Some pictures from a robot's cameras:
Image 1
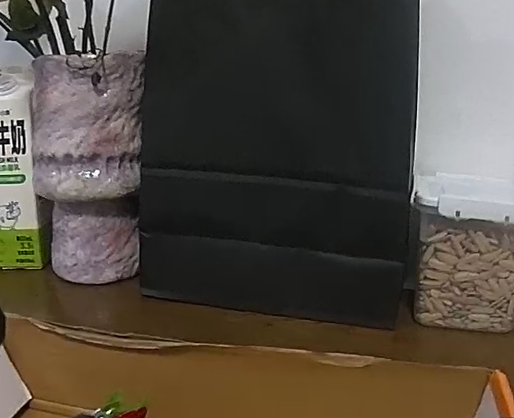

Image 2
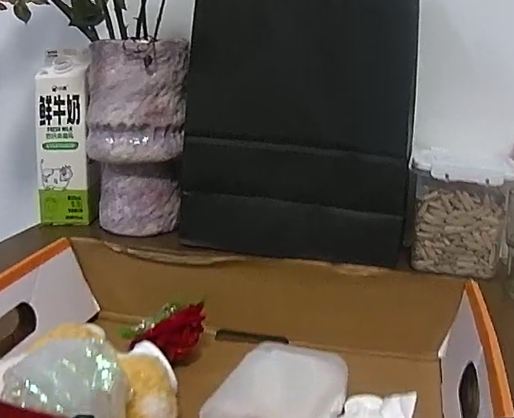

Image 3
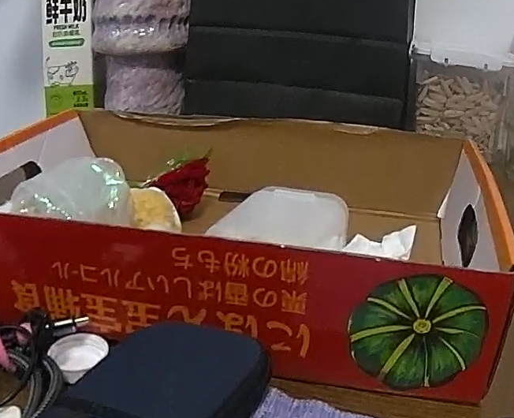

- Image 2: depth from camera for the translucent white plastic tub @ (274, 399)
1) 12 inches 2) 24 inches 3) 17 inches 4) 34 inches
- 1) 12 inches
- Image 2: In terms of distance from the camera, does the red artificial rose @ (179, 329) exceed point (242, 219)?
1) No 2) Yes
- 1) No
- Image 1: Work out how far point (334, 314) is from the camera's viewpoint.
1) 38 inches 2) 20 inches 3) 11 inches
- 2) 20 inches
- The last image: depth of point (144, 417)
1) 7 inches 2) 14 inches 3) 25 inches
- 1) 7 inches
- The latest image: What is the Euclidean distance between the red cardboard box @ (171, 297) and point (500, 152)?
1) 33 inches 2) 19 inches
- 2) 19 inches
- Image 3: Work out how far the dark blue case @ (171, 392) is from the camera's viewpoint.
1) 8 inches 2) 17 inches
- 1) 8 inches
